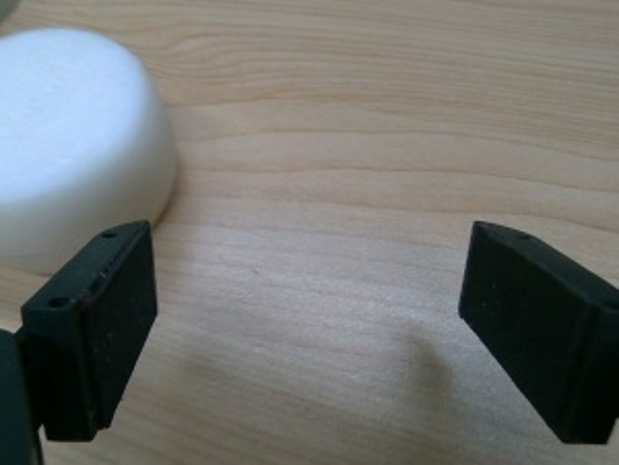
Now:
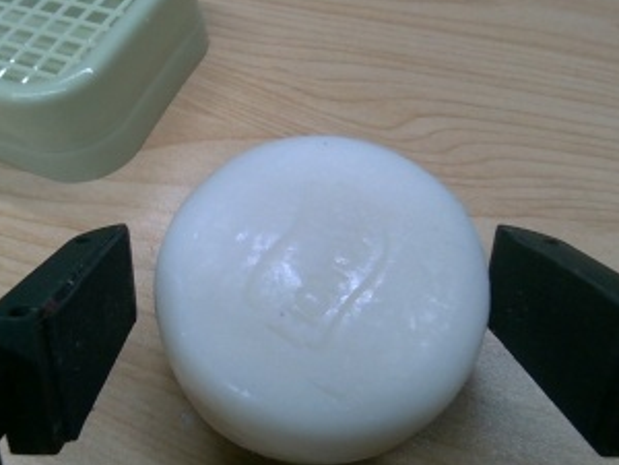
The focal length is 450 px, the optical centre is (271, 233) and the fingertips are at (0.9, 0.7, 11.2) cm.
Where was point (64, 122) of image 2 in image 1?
out of view
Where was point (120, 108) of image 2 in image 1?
out of view
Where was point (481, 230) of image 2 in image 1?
[223, 112]
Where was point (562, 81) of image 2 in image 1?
[308, 2]
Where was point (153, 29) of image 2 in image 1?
out of view
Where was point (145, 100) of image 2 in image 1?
out of view
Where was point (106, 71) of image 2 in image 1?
out of view
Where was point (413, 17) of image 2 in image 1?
out of view
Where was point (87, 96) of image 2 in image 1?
out of view
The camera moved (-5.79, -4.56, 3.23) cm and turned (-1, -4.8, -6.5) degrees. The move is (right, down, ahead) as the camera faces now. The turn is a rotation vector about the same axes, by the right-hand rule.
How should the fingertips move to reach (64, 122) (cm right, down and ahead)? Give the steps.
Same point in image 1: out of view, so can't triangulate
Depth by eye: about 12.2 cm
Right of the camera = (x - centre x) * depth / focal length = (64 - 271) * 12.2 / 450 = -5.6 cm
Down from the camera = (y - centre y) * depth / focal length = (122 - 233) * 12.2 / 450 = -3.0 cm
From the fingertips = (right, down, depth) - fingertips = (-5.6, -3.0, 12.2) - (0.9, 0.7, 11.2) = (-6.5, -3.7, 1.0) cm
Is that point where the fingertips would close? no
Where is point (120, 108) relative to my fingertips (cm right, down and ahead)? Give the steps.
Same point in image 1: out of view, so can't triangulate
Depth by eye: about 13.1 cm
Right of the camera = (x - centre x) * depth / focal length = (120 - 271) * 13.1 / 450 = -4.4 cm
Down from the camera = (y - centre y) * depth / focal length = (108 - 233) * 13.1 / 450 = -3.6 cm
From the fingertips = (right, down, depth) - fingertips = (-4.4, -3.6, 13.1) - (0.9, 0.7, 11.2) = (-5.3, -4.3, 1.9) cm
Is that point where the fingertips would close? no
